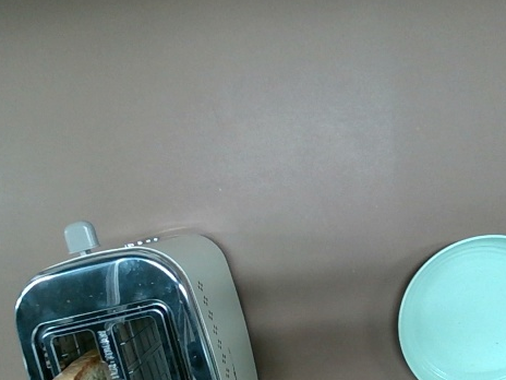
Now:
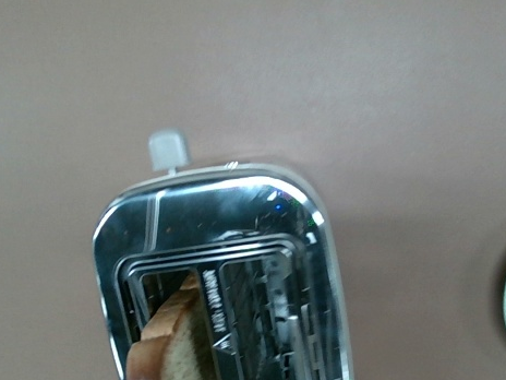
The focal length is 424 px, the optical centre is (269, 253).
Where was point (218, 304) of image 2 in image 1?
[112, 356]
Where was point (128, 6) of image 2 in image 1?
[66, 121]
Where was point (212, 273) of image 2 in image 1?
[104, 332]
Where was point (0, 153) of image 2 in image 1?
out of view
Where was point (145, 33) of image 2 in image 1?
[81, 140]
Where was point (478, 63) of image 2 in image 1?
[349, 141]
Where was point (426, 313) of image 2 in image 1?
[339, 354]
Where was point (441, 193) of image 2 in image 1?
[335, 248]
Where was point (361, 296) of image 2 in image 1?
[280, 342]
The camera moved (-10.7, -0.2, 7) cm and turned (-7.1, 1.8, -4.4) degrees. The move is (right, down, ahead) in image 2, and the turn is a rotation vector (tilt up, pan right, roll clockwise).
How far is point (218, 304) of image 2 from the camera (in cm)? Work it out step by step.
Match in image 1: (112, 356)
Lens distortion: small
Without the rotation = (112, 356) rotated by (7.1, -1.8, 4.4) degrees = (95, 290)
Parallax in x = 95 − 218 = -123 px
Pixels from centre = 95 − 269 = -174 px
Depth = (focal length × move right − pixels from centre × move ahead) ÷ parallax = (424 × (-10.7) − (-174) × 7) ÷ (-123) = (-4536.8 − (-1218)) ÷ (-123) = -3318.8 ÷ (-123) = 27.0 cm
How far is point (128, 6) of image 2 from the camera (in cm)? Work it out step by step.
Match in image 1: (66, 121)
Lens distortion: small
Without the rotation = (66, 121) rotated by (7.1, -1.8, 4.4) degrees = (52, 41)
Parallax in x = 52 − 128 = -76 px
Pixels from centre = 52 − 269 = -217 px
Depth = (focal length × move right − pixels from centre × move ahead) ÷ parallax = (424 × (-10.7) − (-217) × 7) ÷ (-76) = (-4536.8 − (-1519)) ÷ (-76) = -3017.8 ÷ (-76) = 39.7 cm
